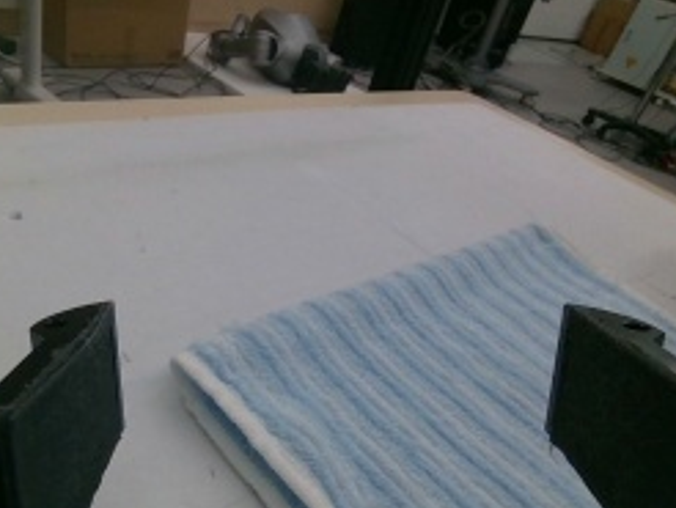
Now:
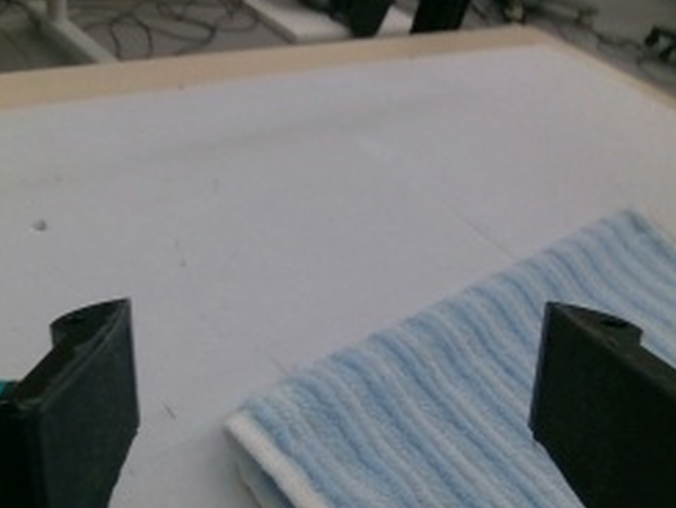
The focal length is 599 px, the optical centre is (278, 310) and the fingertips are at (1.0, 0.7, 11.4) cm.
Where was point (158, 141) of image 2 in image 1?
[122, 158]
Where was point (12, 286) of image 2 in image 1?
out of view
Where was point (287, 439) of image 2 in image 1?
[224, 370]
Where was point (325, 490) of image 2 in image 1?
[256, 409]
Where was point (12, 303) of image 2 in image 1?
out of view
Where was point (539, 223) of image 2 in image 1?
[455, 230]
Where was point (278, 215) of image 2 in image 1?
[227, 216]
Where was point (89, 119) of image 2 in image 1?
[62, 139]
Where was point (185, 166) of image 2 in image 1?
[147, 178]
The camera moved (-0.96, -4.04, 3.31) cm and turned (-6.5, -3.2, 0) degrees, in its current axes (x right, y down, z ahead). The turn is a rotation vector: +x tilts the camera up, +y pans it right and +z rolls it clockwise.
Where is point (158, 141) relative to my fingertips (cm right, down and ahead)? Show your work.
In image 1: (122, 158)
Lens distortion: small
With the camera's turn undone = (122, 158) rotated by (6.5, 3.2, 0) degrees = (152, 86)
Disparity in y = 86 - 141 = -55 px
Pixels from centre = 86 - 310 = -224 px
Depth = (focal length * move down - pixels from centre * move ahead) / disparity = (599 * (-4.04) - (-224) * 3.31) / (-55) = (-2419.96 - (-741.44)) / (-55) = -1678.52 / (-55) = 30.5 cm
Right of the camera = (x - centre x) * depth / focal length = (158 - 278) * 30.5 / 599 = -6.1 cm
Down from the camera = (y - centre y) * depth / focal length = (141 - 310) * 30.5 / 599 = -8.6 cm
Offset = (right, down, depth) - fingertips = (-6.1, -8.6, 30.5) - (1.0, 0.7, 11.4) = (-7.1, -9.3, 19.1) cm
Between the fingers? no
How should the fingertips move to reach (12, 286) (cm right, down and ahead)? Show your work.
In image 1: out of view, so can't triangulate
Depth by eye: about 21.2 cm
Right of the camera = (x - centre x) * depth / focal length = (12 - 278) * 21.2 / 599 = -9.4 cm
Down from the camera = (y - centre y) * depth / focal length = (286 - 310) * 21.2 / 599 = -0.8 cm
Offset = (right, down, depth) - fingertips = (-9.4, -0.8, 21.2) - (1.0, 0.7, 11.4) = (-10.4, -1.5, 9.8) cm
Between the fingers? no
